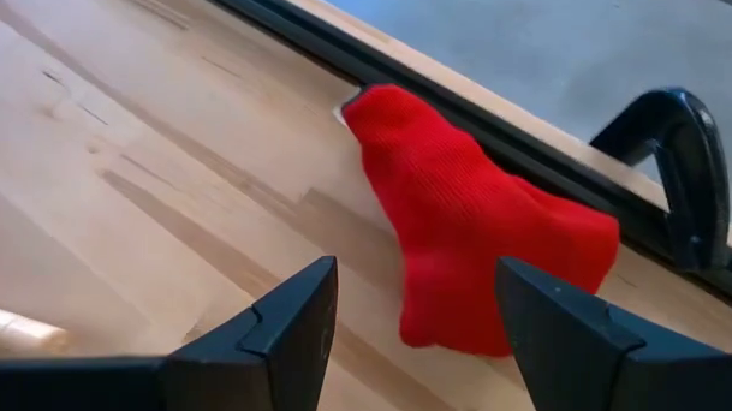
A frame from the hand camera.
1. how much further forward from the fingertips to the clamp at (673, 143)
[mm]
~97 mm
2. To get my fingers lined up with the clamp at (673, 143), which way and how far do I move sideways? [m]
0.134 m right
